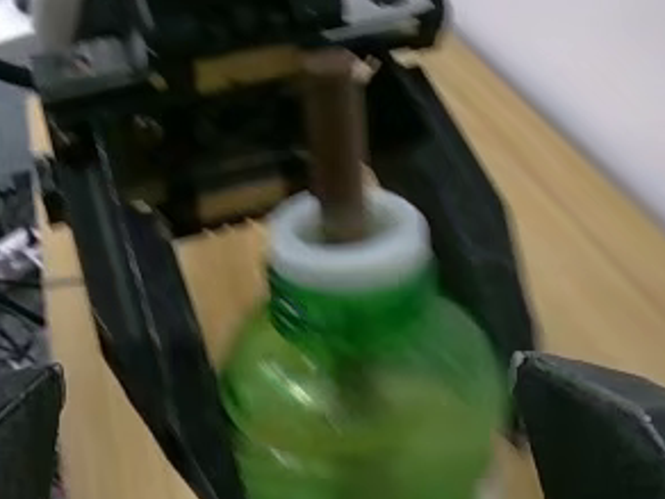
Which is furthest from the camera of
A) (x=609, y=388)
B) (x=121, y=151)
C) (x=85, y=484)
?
(x=85, y=484)

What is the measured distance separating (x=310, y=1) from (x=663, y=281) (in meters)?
0.294

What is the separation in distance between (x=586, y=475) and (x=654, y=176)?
14.91 inches

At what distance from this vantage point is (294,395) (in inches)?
4.85

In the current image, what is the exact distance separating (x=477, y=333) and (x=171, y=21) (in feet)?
0.233

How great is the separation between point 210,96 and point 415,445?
0.072 meters

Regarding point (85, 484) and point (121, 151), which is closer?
point (121, 151)

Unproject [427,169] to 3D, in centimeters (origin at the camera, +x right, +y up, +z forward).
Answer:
(1.6, 1.3, 15.7)

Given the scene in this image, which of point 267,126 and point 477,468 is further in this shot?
point 267,126

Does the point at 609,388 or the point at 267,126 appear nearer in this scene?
the point at 609,388

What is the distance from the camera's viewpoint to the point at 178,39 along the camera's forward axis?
0.146m

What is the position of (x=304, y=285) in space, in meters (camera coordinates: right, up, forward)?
(-0.004, -0.005, 0.115)

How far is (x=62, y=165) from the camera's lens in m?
0.153

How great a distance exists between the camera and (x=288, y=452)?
0.124 meters

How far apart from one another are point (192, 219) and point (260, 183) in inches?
0.59

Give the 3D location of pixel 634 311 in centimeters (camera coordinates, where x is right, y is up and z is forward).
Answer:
(12.4, -2.6, 38.8)

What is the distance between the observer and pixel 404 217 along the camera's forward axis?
0.395 feet

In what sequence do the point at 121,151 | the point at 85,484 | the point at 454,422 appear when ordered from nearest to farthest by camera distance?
1. the point at 454,422
2. the point at 121,151
3. the point at 85,484

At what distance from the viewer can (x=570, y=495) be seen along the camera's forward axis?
99 millimetres

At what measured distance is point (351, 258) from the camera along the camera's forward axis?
11.4 centimetres

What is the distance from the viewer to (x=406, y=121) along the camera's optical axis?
16.5 centimetres

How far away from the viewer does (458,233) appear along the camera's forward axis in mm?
149

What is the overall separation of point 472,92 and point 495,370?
0.436 metres
